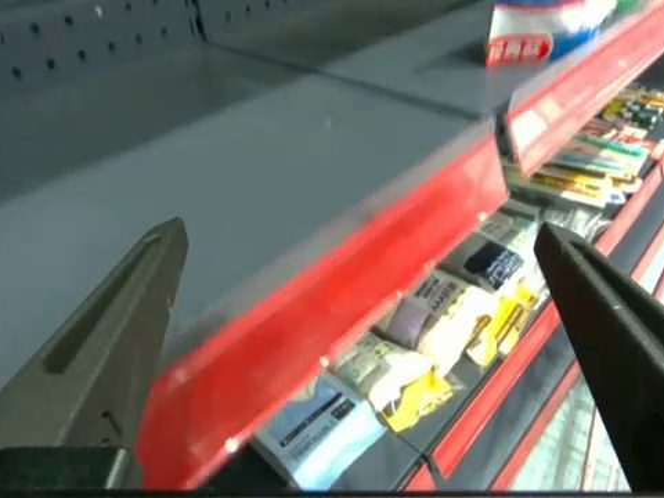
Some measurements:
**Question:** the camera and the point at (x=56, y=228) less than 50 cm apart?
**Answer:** Yep.

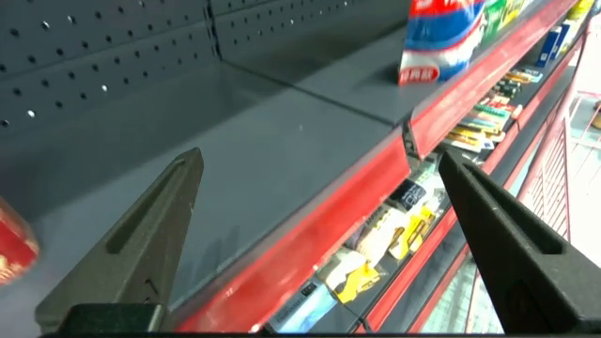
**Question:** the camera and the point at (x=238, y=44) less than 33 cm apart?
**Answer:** Nope.

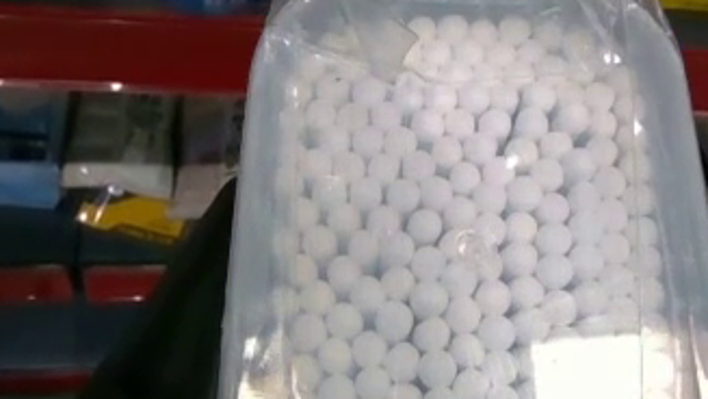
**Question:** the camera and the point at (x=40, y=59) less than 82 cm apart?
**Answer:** Yep.

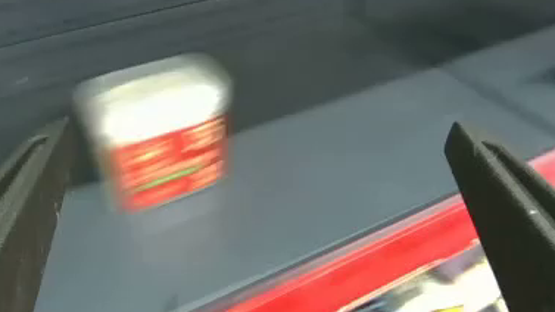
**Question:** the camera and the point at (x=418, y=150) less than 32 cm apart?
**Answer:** Nope.

